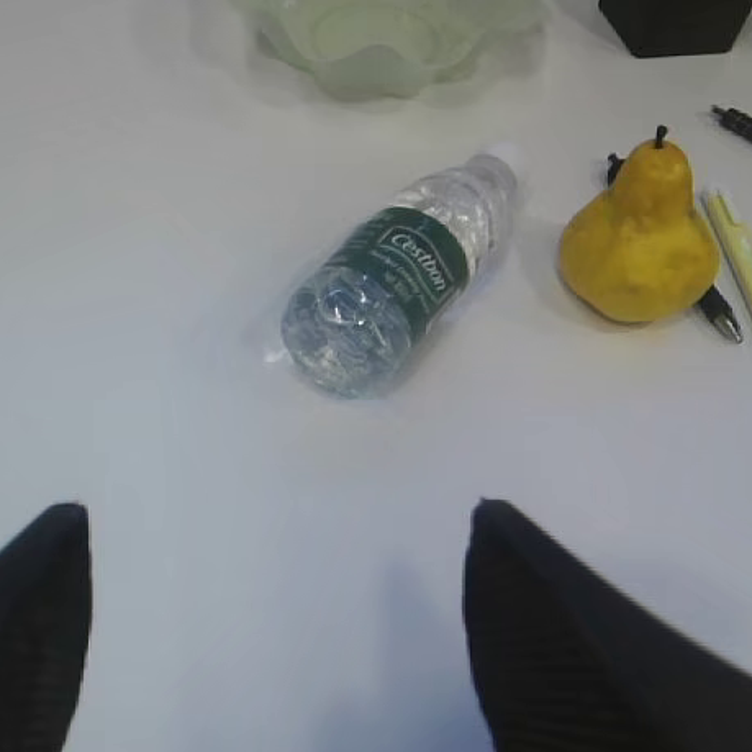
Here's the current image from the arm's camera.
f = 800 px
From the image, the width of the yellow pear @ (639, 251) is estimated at 2.7 inches.
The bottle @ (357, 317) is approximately 2.3 inches in width.
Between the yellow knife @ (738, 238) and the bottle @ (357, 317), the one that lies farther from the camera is the yellow knife.
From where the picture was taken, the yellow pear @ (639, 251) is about 15.3 inches away.
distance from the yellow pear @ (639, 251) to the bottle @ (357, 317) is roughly 5.6 inches
